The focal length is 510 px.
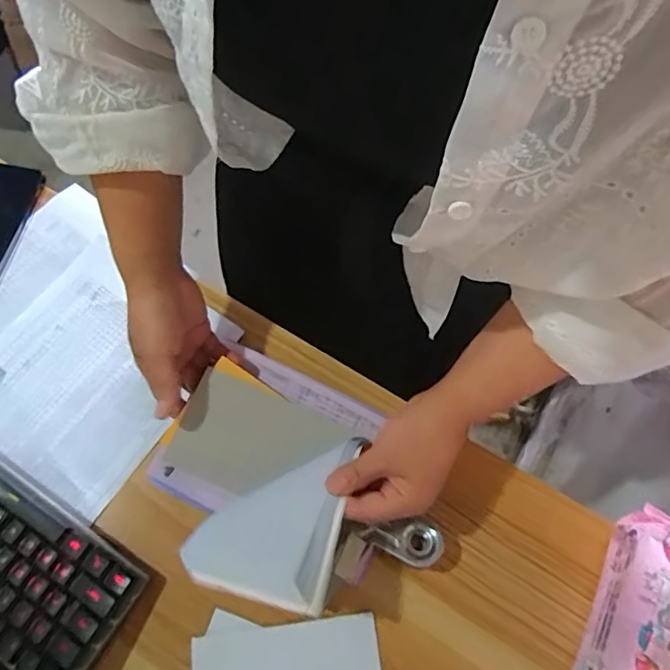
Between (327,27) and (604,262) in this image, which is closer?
(604,262)

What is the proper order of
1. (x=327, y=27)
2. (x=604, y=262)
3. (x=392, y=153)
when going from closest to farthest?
1. (x=604, y=262)
2. (x=327, y=27)
3. (x=392, y=153)

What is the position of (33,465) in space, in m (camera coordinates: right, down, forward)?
(-0.289, 0.123, 0.483)

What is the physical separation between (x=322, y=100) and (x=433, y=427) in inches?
13.40

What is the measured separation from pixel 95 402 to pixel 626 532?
0.511 meters

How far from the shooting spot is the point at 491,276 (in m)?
0.356

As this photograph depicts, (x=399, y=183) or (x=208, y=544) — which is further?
(x=399, y=183)

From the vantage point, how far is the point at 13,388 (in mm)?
512

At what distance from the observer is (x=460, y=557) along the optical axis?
0.501 m

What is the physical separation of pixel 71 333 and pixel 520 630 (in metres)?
0.520

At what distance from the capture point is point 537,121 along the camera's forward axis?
20.4 cm

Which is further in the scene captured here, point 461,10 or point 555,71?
point 461,10

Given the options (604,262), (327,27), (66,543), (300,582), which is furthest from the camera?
(327,27)

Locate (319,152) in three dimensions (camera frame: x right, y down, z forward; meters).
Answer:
(-0.018, -0.194, 0.531)

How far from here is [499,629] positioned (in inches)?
19.04

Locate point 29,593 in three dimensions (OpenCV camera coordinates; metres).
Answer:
(-0.244, 0.205, 0.410)

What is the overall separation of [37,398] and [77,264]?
0.502 feet

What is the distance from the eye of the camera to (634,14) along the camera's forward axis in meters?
0.168

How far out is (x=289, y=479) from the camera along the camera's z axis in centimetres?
42.5

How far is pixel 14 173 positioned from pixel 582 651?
75.8 cm

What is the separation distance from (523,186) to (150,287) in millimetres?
292

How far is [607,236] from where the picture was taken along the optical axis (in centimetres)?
27.1

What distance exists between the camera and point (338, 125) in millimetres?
524
